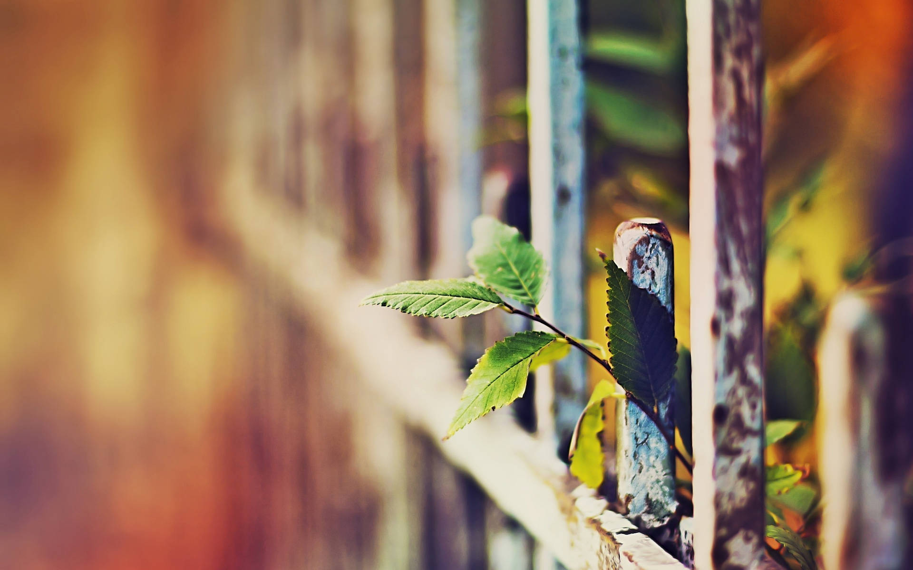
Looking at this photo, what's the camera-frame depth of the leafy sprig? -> 0.318 meters
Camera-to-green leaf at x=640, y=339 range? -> 0.305 meters
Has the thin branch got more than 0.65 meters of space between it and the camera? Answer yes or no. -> no
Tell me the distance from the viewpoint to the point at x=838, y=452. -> 0.367 meters
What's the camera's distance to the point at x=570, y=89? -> 0.394 meters
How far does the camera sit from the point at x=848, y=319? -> 0.368 meters
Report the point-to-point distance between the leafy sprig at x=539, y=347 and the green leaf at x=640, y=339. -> 0.035 meters
